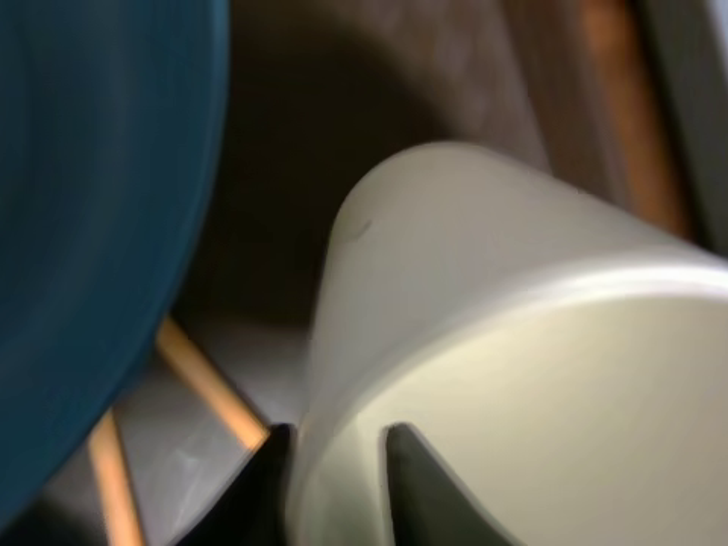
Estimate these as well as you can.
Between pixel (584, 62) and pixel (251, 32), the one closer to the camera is pixel (251, 32).
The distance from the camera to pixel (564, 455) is 12.1 centimeters.
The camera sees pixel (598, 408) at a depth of 12.2 centimeters.
